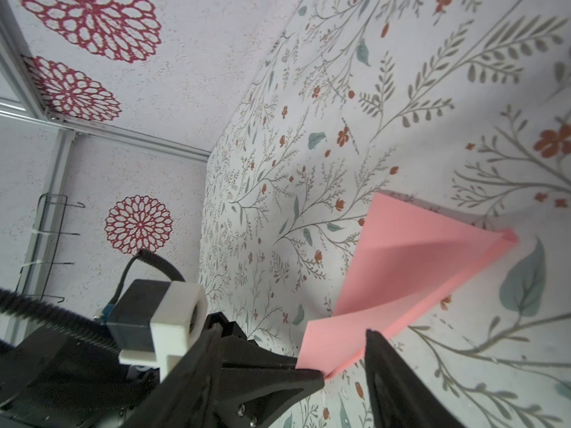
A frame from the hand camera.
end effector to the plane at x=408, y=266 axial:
0.059 metres.
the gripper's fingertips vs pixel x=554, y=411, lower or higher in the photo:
Higher.
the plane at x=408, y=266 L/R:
Right.
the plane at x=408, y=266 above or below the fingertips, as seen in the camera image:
Above.
